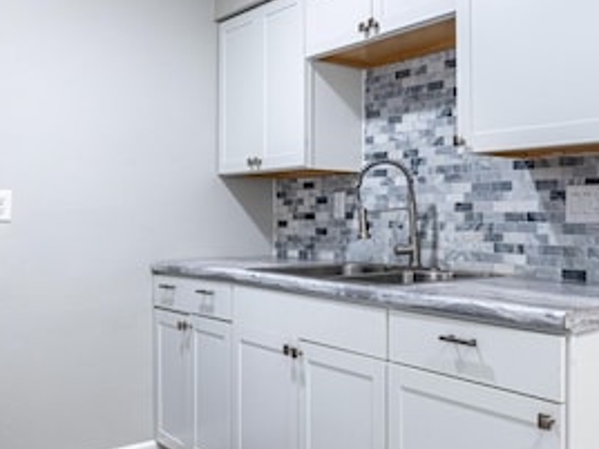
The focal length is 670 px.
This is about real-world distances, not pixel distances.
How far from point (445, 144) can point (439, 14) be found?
0.54m

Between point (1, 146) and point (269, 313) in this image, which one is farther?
point (1, 146)

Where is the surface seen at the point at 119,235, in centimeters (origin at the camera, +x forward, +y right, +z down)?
(316, -74, 5)

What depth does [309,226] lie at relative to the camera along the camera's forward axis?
10.8 feet

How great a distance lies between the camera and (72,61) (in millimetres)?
3062

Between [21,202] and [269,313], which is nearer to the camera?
[269,313]

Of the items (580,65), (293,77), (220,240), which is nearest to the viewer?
(580,65)

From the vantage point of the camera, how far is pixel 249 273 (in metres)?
2.47

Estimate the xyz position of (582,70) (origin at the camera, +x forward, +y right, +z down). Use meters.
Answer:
(1.62, 0.73, -0.40)

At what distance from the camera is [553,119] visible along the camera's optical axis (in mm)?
1700

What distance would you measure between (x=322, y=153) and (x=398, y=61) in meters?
0.49

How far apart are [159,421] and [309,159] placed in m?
1.34

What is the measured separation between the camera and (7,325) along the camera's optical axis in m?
2.94

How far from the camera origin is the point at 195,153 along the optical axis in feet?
11.0

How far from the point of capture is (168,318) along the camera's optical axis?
308 centimetres

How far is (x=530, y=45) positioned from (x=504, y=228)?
697mm

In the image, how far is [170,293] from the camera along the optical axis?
307 centimetres

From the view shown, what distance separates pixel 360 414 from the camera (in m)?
1.92

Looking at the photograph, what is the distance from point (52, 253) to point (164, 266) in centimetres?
42

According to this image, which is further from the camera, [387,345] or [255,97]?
[255,97]

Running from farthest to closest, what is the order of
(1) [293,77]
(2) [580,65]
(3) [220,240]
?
(3) [220,240] > (1) [293,77] > (2) [580,65]

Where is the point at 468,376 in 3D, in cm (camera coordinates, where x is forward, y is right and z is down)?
(156, 40, 37)

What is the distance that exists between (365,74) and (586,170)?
124cm
